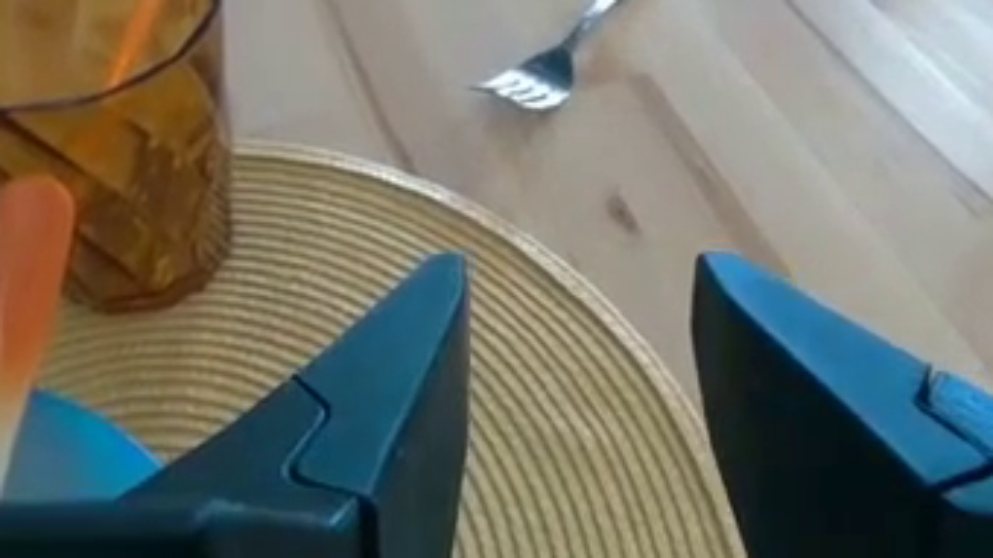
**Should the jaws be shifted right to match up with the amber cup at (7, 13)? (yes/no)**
no

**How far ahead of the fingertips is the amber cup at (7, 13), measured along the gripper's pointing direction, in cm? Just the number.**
18.6

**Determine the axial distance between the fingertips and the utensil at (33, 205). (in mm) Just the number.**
105

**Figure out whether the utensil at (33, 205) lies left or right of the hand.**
left

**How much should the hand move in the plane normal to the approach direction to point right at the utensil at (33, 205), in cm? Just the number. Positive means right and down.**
-12.1, 3.5

